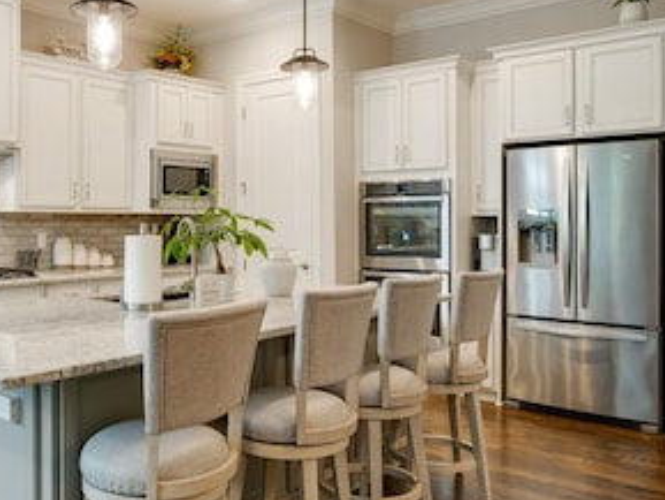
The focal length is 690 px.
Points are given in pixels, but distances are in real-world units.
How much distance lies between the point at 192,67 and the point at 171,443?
14.7 ft

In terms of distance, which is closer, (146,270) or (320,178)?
(146,270)

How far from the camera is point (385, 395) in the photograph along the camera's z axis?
276 centimetres

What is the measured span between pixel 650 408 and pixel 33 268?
419 centimetres

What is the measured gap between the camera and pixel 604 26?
195 inches

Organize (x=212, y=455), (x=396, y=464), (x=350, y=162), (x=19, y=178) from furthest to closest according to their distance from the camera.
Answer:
1. (x=350, y=162)
2. (x=19, y=178)
3. (x=396, y=464)
4. (x=212, y=455)

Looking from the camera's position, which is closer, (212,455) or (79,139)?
(212,455)

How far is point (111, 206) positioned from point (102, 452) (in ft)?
11.5

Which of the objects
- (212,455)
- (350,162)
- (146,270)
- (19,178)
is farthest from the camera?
(350,162)

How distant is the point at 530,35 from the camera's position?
17.2 feet

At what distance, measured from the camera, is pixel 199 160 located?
5621 millimetres

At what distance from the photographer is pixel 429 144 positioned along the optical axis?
5151 mm

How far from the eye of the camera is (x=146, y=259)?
277cm

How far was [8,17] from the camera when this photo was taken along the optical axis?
4260mm

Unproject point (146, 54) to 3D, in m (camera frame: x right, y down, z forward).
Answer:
(-1.64, -1.71, 5.73)

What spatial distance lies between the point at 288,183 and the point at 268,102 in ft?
2.27

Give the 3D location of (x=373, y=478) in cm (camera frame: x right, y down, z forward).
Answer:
(14, 86, 274)

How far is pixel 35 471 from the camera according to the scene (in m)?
2.04

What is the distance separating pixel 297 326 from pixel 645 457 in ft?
8.69

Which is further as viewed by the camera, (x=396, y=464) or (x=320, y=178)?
(x=320, y=178)

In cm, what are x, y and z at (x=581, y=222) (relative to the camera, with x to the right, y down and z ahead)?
(152, -19, 460)

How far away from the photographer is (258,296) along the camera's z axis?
330 cm

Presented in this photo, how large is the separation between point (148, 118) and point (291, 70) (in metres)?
2.12
